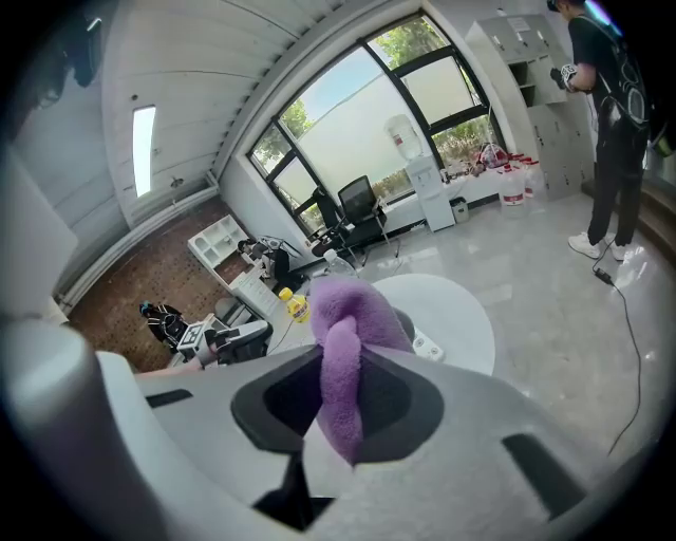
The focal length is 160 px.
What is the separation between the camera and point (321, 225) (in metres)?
3.05

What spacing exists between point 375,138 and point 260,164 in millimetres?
2138

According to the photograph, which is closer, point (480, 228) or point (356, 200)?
point (480, 228)

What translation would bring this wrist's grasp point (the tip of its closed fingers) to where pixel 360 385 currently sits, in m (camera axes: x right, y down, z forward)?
(0.019, 0.019, -0.024)

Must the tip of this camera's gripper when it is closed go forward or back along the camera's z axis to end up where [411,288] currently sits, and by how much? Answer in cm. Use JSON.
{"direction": "forward", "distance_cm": 36.2}

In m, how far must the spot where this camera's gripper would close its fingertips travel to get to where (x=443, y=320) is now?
0.35

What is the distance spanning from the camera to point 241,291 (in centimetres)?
236.9

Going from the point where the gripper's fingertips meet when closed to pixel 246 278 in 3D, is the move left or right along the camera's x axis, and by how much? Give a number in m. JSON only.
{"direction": "left", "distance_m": 1.595}

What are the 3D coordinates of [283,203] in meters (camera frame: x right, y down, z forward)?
(-1.102, -1.209, 2.891)

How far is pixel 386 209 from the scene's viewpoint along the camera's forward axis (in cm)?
212.7

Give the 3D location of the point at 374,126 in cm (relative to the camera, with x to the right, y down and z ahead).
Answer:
(46.0, -186.5, 170.4)

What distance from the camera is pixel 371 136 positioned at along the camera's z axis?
181.3 cm

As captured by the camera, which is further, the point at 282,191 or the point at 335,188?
the point at 282,191

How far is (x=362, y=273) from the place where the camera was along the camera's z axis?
199.1 cm

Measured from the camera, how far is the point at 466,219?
1.50 m

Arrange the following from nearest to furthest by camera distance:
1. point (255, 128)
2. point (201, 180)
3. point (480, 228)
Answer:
point (480, 228) → point (255, 128) → point (201, 180)

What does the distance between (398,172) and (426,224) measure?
0.84 meters

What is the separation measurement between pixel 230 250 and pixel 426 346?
339.4cm

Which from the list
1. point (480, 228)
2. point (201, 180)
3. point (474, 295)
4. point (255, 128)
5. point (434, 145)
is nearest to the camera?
point (474, 295)

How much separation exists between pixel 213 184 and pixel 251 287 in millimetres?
2320

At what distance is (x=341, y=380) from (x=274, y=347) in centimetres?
215.9

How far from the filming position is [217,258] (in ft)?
8.16

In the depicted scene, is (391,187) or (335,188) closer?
(391,187)

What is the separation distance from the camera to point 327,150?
2.11 meters

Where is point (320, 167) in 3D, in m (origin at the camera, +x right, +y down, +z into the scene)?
(-0.314, -1.575, 2.313)

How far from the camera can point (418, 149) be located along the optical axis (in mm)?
1328

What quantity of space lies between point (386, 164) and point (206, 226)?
3479 mm
